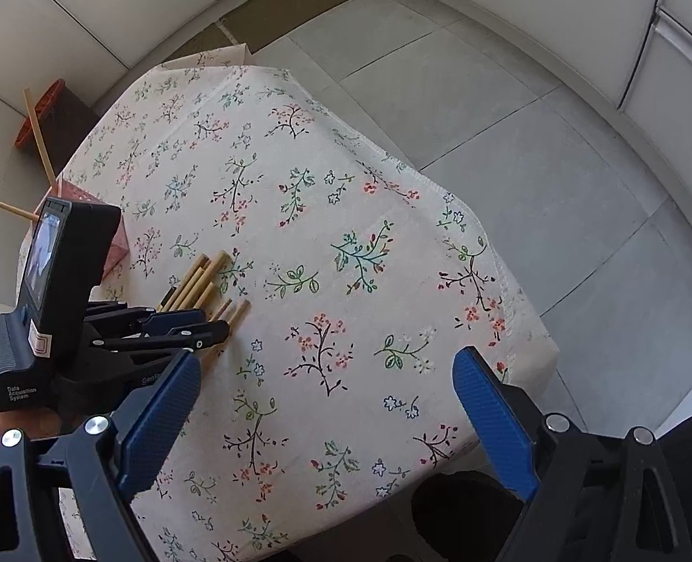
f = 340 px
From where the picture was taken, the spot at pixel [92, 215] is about 12.5 cm away.
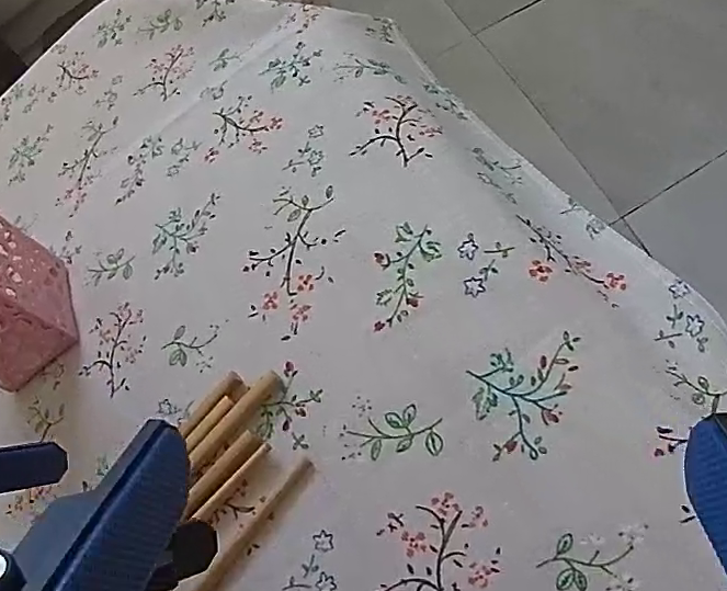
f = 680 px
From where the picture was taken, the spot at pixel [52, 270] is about 40.1 cm away.
